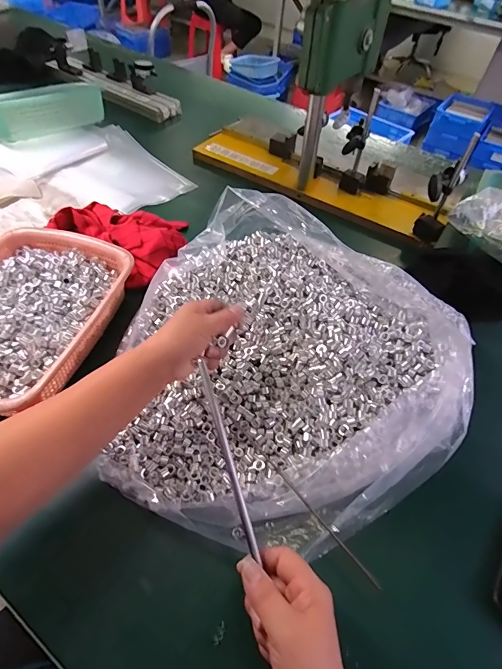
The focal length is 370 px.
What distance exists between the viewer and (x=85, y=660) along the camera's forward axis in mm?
312

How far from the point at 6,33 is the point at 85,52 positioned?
787 millimetres

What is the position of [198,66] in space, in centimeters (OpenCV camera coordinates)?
(-26.8, -136.8, 186.8)

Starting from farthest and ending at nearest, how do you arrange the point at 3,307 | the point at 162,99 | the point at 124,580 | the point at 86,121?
the point at 162,99 > the point at 86,121 > the point at 3,307 > the point at 124,580

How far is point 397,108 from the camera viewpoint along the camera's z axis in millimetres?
2346

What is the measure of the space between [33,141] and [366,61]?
71.6cm

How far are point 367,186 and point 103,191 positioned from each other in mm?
567

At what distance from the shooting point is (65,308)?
51.7 centimetres

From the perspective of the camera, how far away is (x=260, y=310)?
0.530 m

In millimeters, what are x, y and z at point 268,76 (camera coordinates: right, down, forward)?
(117, -1701, 2414)

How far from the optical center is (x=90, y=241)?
22.57 inches

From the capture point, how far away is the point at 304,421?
17.29 inches

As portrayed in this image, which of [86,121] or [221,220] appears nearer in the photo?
[221,220]

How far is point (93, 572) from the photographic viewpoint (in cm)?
35.8

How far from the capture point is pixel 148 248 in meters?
0.608

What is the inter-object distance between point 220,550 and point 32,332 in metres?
0.358

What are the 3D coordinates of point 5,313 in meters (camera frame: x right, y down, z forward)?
(-0.334, -0.029, 0.498)

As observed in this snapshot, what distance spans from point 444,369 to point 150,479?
1.229ft

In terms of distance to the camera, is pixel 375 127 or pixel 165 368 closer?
pixel 165 368

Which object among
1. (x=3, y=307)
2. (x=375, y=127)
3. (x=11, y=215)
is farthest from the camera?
(x=375, y=127)

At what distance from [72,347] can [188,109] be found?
34.40 inches

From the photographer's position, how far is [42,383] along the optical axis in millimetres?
404

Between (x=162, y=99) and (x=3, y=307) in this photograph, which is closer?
(x=3, y=307)
